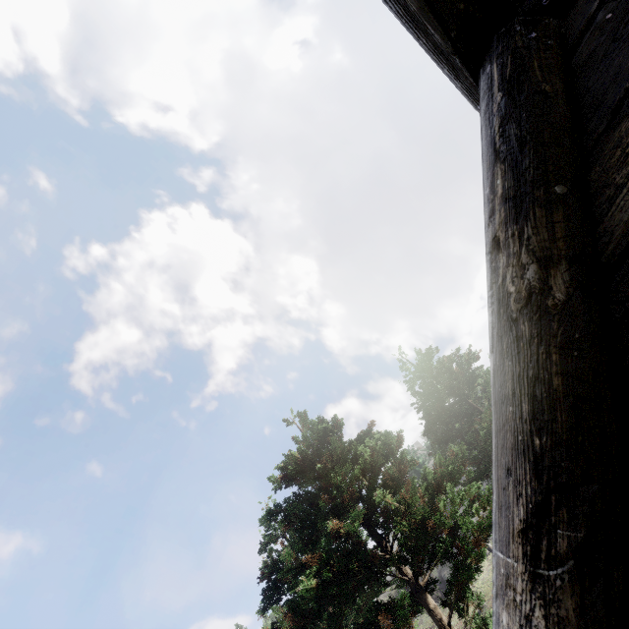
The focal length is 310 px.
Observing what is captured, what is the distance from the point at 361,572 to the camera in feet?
20.0

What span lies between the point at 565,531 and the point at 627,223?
1.10 m

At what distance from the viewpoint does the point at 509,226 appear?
4.33ft

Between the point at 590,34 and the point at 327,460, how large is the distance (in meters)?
7.66

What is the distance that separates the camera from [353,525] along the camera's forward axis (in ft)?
19.7

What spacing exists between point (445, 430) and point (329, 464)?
8.60 metres

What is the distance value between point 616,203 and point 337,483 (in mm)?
6911

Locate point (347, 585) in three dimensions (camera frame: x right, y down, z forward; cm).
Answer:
(60, 490, 569)

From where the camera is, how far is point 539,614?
0.97m

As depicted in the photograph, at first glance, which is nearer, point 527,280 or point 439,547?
point 527,280

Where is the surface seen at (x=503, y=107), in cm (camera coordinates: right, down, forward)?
(88, -96, 147)

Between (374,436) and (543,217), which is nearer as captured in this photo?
(543,217)

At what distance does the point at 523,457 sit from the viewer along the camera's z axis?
3.59ft

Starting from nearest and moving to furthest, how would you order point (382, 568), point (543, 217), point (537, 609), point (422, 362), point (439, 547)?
point (537, 609) < point (543, 217) < point (382, 568) < point (439, 547) < point (422, 362)

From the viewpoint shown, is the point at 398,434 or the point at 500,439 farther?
the point at 398,434

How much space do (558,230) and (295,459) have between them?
7.81 meters

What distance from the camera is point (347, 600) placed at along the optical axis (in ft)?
22.7

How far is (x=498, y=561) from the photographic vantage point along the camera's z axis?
3.79 ft

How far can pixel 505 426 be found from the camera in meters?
1.20

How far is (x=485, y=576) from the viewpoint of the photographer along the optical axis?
2845cm

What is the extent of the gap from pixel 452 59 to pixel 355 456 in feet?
27.6

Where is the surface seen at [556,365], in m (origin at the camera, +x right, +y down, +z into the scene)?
(0.85, 0.18, 1.10)

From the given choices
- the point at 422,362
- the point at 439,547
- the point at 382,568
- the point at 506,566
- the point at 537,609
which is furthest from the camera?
the point at 422,362
